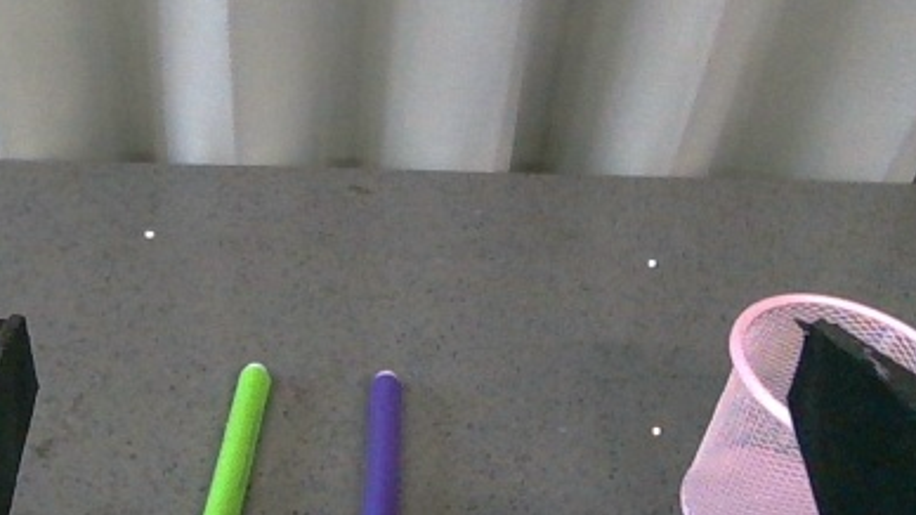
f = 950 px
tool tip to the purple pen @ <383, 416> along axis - 9.9 inches
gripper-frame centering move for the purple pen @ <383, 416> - right 0.9 inches and down 10.3 inches
